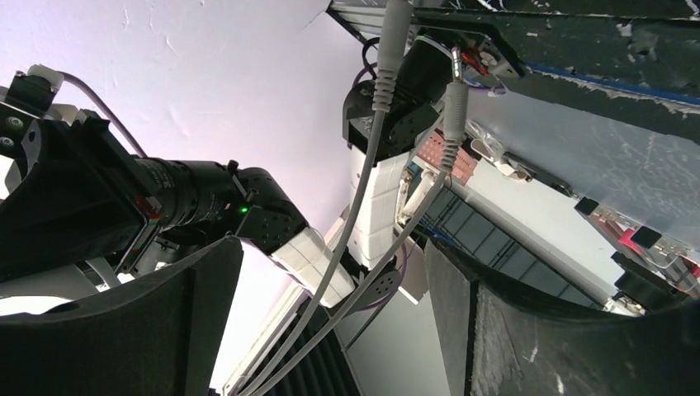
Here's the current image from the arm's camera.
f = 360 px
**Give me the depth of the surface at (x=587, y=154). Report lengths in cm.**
43.4

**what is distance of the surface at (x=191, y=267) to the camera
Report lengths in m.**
0.102

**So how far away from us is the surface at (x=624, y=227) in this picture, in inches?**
25.9

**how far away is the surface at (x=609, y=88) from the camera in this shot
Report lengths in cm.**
25.7

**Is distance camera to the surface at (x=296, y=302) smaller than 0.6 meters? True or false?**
False.

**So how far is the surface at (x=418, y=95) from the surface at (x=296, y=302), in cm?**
62.6

